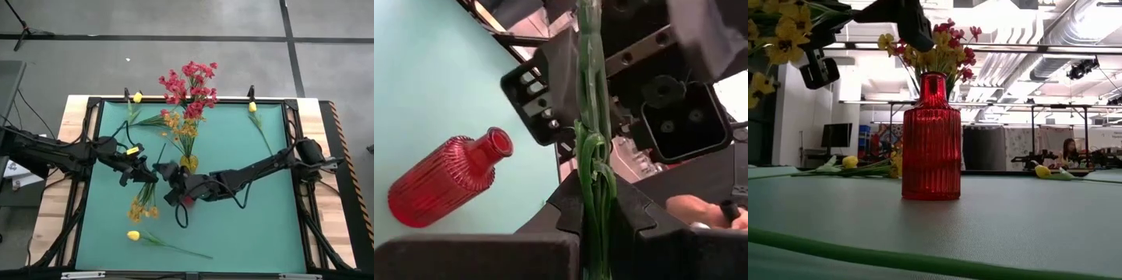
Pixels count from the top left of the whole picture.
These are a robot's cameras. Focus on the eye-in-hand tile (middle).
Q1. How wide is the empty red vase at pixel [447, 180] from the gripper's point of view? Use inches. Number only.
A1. 2.2

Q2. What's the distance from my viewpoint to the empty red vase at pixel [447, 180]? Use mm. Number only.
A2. 225

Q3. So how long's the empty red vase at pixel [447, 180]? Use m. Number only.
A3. 0.131

